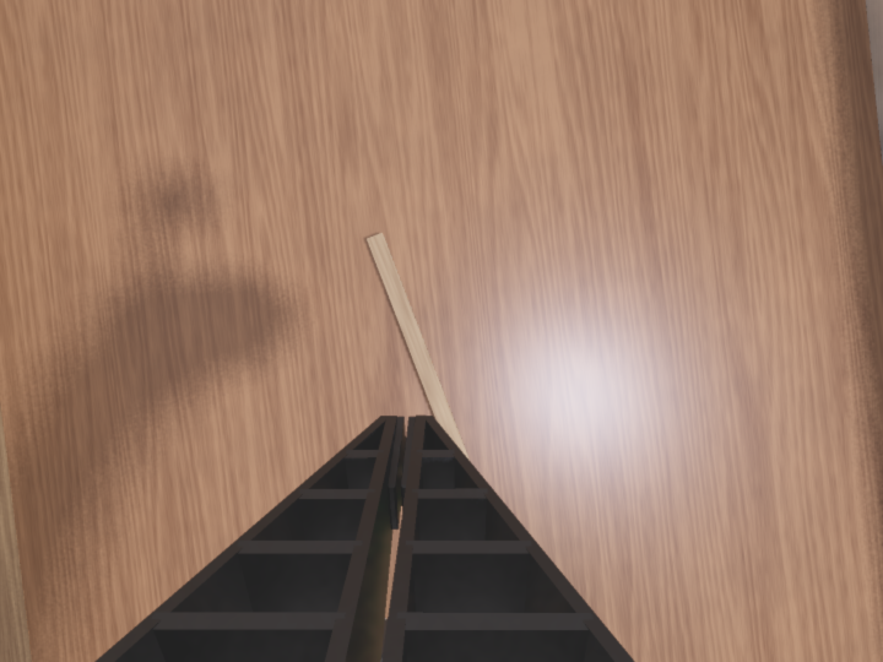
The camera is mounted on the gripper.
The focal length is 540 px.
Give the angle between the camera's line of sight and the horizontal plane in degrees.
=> 89
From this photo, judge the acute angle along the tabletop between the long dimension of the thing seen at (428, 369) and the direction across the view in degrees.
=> 69
